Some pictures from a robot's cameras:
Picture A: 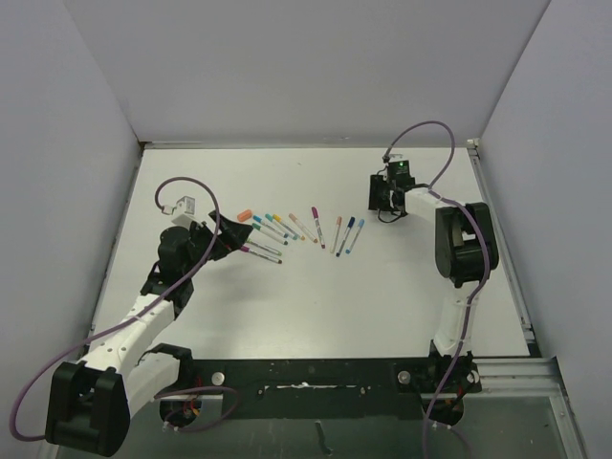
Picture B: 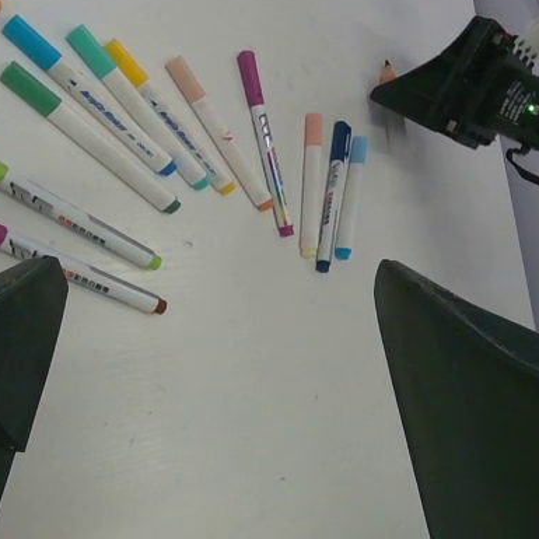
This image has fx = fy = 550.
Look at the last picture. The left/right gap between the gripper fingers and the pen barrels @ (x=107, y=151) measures 2.7 inches left.
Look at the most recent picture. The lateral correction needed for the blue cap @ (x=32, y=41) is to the left.
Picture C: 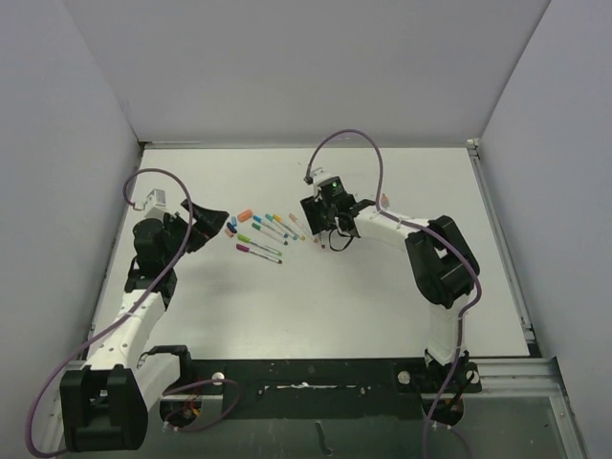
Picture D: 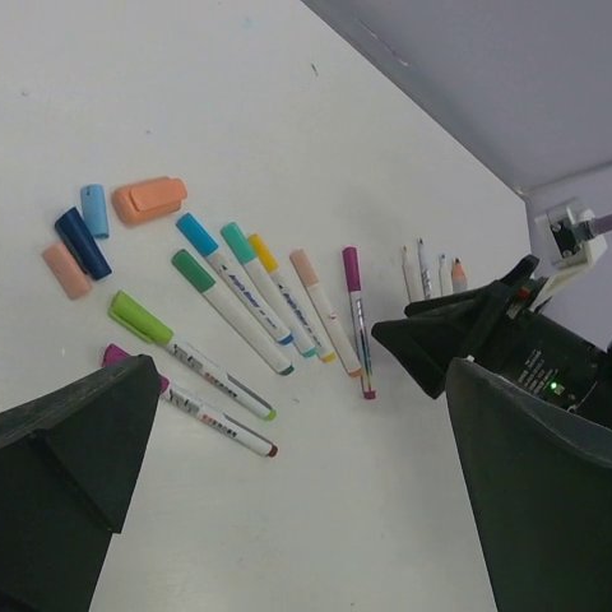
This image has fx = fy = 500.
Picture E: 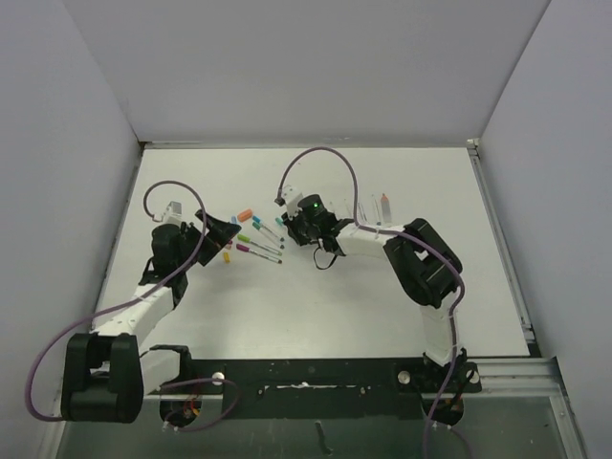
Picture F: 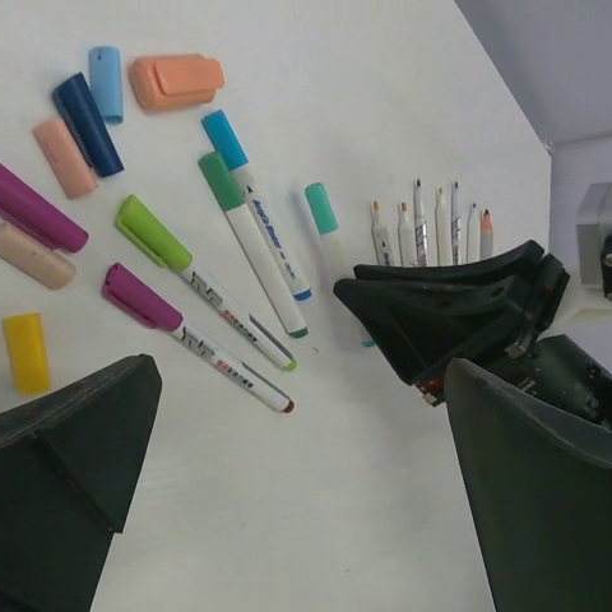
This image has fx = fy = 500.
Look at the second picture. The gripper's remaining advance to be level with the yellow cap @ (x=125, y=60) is 7.5 inches.
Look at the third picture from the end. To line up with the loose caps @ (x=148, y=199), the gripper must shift left.
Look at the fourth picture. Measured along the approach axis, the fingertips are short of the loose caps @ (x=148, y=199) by 6.3 inches.
